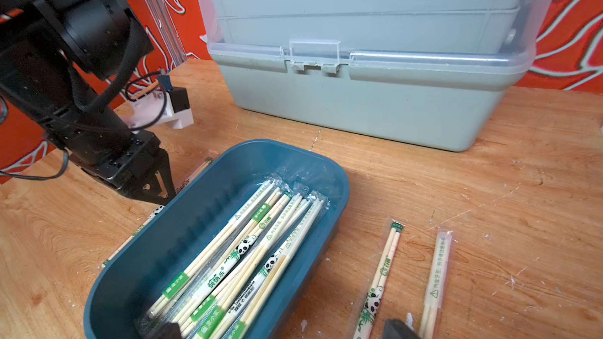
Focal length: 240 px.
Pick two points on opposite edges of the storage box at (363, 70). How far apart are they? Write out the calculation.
Real size ≈ 40.5 cm
Opposite edges: (221, 70), (527, 70)
Size in the image = 527 - 221 = 306 px
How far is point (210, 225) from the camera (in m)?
0.308
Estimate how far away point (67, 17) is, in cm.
19.8
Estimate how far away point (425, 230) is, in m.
0.259
